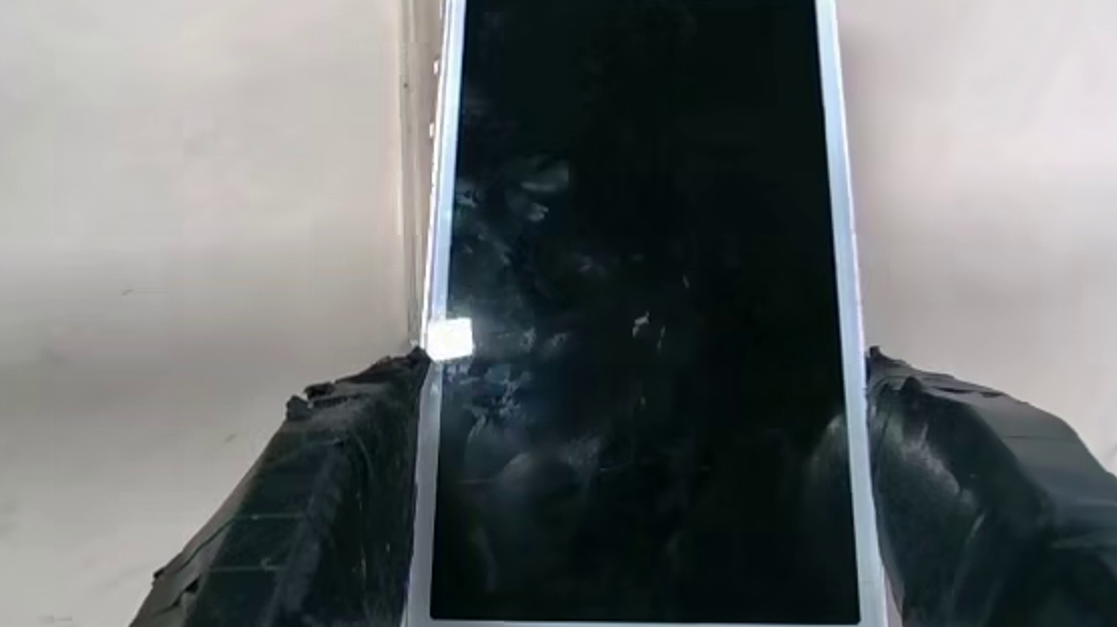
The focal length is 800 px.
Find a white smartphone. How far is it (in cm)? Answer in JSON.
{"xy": [645, 567], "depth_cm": 9.3}
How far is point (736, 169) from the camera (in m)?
0.107
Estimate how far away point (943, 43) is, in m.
0.135
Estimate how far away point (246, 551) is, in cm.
6.1
